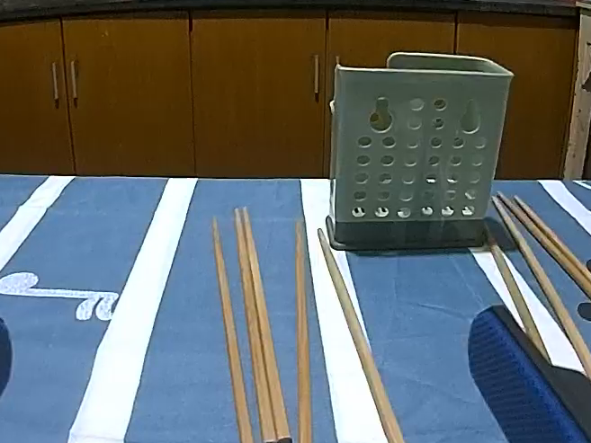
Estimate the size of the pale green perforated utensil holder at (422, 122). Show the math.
True span: about 15.8 cm
Edge pixels: (417, 248), (423, 54)
Span in pixels = sqrt((423 - 417)^2 + (248 - 54)^2) = 194 px
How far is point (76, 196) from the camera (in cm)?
52.6
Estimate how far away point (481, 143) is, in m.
0.394
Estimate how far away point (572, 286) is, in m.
0.355
